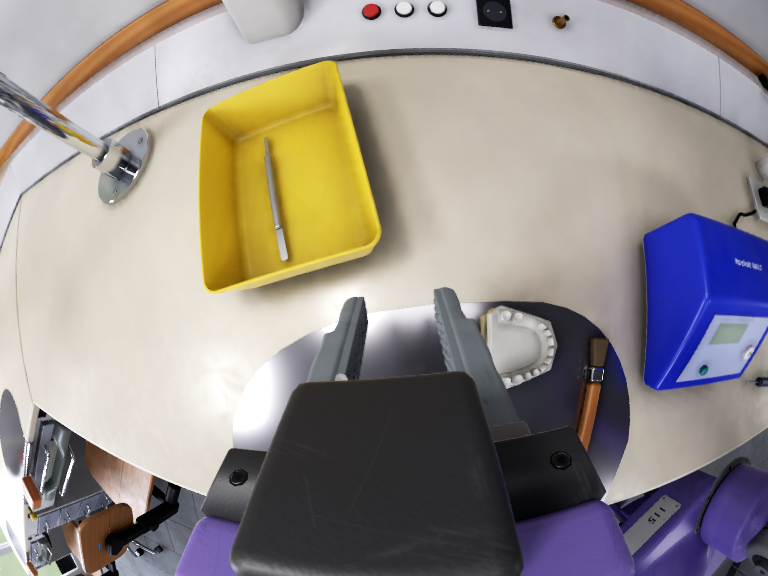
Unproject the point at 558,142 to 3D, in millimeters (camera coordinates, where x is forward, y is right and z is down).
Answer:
(300, 208, -173)

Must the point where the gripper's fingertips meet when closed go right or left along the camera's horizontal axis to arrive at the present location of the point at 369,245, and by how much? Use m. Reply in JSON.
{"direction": "left", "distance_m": 0.020}

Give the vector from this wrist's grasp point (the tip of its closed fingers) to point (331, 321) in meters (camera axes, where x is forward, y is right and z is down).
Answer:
(0.131, -0.060, 0.023)

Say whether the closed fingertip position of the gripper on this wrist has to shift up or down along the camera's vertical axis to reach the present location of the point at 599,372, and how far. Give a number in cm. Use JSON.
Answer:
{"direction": "down", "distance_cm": 7.5}

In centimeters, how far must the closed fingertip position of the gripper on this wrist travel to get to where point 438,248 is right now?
14.6

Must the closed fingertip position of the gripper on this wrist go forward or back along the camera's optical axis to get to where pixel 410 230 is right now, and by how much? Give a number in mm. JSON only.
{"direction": "forward", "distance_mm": 135}

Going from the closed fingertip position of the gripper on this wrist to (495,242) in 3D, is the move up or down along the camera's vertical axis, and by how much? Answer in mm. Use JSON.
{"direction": "up", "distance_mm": 55}

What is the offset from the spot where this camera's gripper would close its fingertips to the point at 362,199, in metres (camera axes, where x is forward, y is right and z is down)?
(0.127, -0.030, -0.097)

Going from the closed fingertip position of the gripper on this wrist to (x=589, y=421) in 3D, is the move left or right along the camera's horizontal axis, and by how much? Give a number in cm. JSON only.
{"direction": "right", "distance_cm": 19.9}

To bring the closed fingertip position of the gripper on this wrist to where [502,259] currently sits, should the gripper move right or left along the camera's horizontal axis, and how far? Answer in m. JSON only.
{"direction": "right", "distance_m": 0.108}

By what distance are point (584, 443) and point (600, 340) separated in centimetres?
10.8

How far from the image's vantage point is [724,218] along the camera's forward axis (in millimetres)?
257

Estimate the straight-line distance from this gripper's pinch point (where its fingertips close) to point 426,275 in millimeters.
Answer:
133

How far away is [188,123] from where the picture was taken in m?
0.365

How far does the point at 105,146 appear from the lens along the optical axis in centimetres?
31.0

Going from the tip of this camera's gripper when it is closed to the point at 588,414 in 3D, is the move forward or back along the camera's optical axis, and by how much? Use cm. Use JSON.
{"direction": "forward", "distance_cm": 7.8}

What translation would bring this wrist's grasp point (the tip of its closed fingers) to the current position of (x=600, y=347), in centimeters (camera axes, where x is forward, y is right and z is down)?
(8.7, 20.9, 5.0)

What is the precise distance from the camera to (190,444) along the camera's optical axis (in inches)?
11.71
